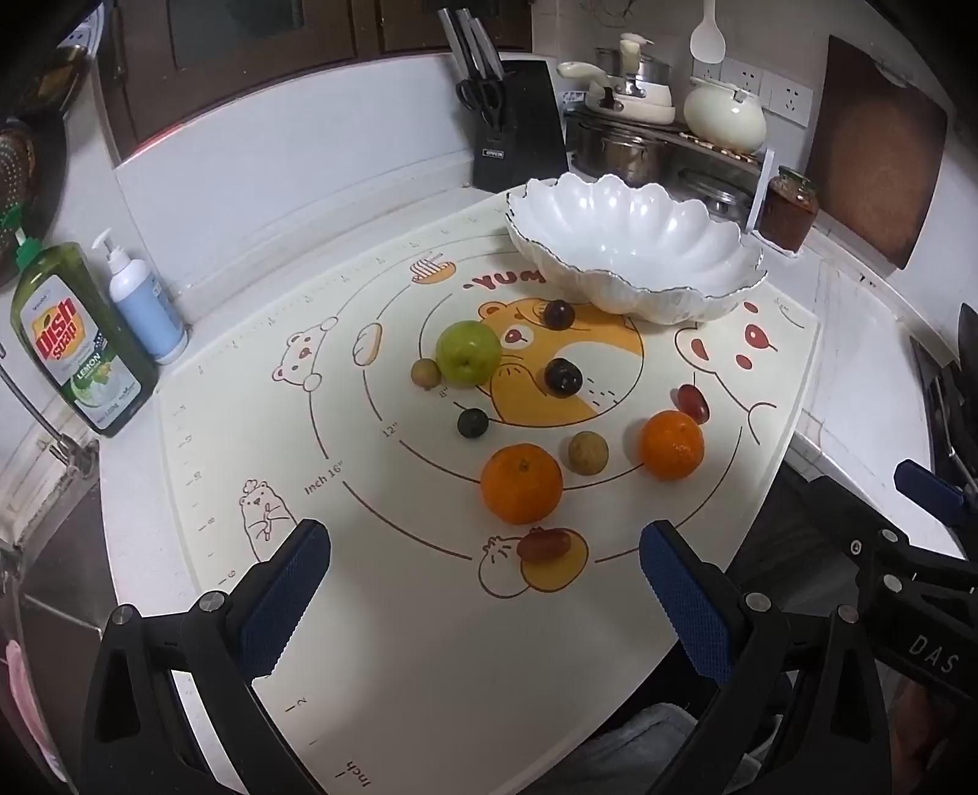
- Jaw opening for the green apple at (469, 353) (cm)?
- 4.9 cm.
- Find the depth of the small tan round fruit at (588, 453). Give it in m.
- 0.226 m.
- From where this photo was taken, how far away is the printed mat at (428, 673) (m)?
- 0.170 m.
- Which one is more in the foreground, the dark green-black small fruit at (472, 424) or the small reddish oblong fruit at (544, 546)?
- The small reddish oblong fruit.
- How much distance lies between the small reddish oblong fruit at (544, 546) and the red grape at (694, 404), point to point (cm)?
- 15.9 cm.
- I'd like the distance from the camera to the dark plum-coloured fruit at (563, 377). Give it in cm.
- 26.6 cm.
